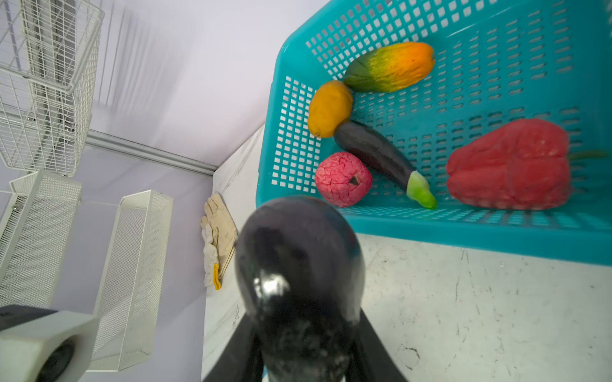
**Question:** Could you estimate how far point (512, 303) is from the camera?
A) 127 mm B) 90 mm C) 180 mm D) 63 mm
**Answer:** C

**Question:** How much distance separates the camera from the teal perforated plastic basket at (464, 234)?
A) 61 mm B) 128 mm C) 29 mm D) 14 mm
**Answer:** B

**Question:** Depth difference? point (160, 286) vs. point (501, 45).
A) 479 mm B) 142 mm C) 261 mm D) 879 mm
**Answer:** C

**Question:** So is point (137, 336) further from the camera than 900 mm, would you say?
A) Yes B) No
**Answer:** B

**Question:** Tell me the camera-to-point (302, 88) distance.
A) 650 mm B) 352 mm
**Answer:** B

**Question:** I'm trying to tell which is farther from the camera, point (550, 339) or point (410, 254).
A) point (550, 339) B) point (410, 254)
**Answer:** B

